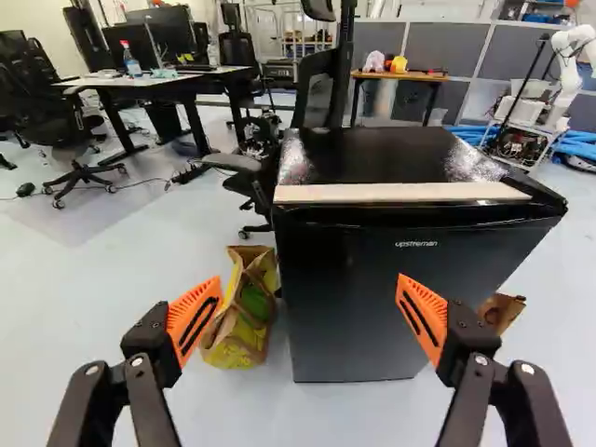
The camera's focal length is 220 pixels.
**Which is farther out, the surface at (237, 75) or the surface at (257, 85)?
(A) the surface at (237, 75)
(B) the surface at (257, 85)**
(B) the surface at (257, 85)

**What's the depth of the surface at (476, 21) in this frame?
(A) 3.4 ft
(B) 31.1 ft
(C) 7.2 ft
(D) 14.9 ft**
(C) 7.2 ft

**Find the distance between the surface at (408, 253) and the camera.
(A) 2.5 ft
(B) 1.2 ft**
(B) 1.2 ft

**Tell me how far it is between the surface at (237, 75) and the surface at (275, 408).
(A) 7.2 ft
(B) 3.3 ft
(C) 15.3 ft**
(A) 7.2 ft

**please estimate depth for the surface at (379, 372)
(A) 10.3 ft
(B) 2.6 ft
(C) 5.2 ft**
(B) 2.6 ft

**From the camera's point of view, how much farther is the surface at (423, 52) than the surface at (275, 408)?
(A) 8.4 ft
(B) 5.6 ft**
(B) 5.6 ft

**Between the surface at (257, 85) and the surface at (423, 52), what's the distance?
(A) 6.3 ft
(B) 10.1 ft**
(A) 6.3 ft

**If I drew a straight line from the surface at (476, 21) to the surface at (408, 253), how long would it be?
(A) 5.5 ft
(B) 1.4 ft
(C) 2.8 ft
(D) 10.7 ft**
(D) 10.7 ft

